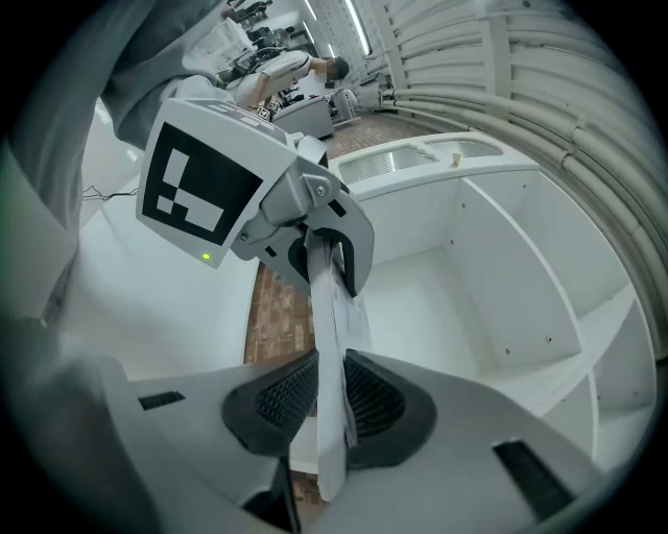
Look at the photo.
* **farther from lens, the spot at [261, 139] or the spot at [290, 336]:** the spot at [290, 336]
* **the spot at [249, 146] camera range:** 6.1cm
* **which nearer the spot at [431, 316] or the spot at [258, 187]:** the spot at [258, 187]
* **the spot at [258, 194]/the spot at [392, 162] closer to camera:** the spot at [258, 194]
